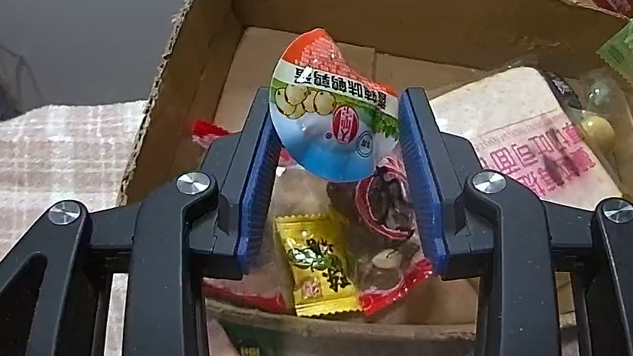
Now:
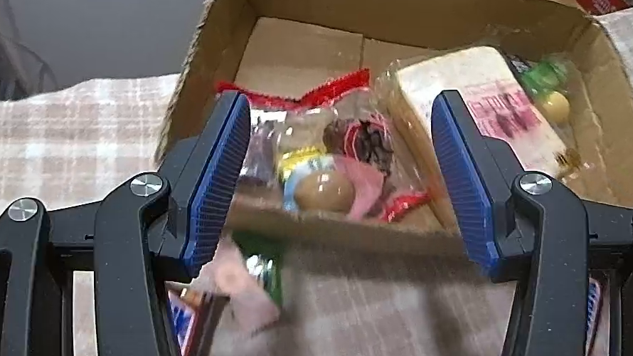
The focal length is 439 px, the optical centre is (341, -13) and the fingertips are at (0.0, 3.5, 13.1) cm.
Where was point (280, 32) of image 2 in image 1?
[272, 46]
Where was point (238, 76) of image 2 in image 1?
[221, 105]
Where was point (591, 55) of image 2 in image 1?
out of view
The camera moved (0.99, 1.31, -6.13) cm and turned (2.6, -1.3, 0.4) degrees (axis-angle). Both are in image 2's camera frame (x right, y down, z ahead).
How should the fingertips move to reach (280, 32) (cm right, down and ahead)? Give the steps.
Same point in image 1: (272, 46)
Lens distortion: small
Without the rotation = (272, 46) rotated by (-2.6, 1.3, -0.4) degrees = (282, 67)
Shift in y = 67 - 32 = 35 px
Pixels from centre = 67 - (-13) = 80 px
Depth = (focal length · move down - pixels from centre · move ahead) / shift = (439 · 1.31 - 80 · (-6.13)) / 35 = (575.09 - (-490.4)) / 35 = 1065.49 / 35 = 30.4 cm
Right of the camera = (x - centre x) · depth / focal length = (280 - 341) · 30.4 / 439 = -4.2 cm
Down from the camera = (y - centre y) · depth / focal length = (32 - (-13)) · 30.4 / 439 = 3.1 cm
From the fingertips = (right, down, depth) - fingertips = (-4.2, 3.1, 30.4) - (0.0, 3.5, 13.1) = (-4.2, -0.4, 17.3) cm
Is that point where the fingertips would close? no
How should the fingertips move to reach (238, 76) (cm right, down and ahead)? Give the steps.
Same point in image 1: (221, 105)
Lens distortion: small
Without the rotation = (221, 105) rotated by (-2.6, 1.3, -0.4) degrees = (231, 127)
Shift in y = 127 - 76 = 51 px
Pixels from centre = 127 - (-13) = 140 px
Depth = (focal length · move down - pixels from centre · move ahead) / shift = (439 · 1.31 - 140 · (-6.13)) / 51 = (575.09 - (-858.2)) / 51 = 1433.29 / 51 = 28.1 cm
Right of the camera ≈ -6.8 cm
Down from the camera ≈ 5.9 cm
From the fingertips = (right, down, depth) - fingertips = (-6.8, 5.9, 28.1) - (0.0, 3.5, 13.1) = (-6.8, 2.4, 15.0) cm
Is that point where the fingertips would close? no
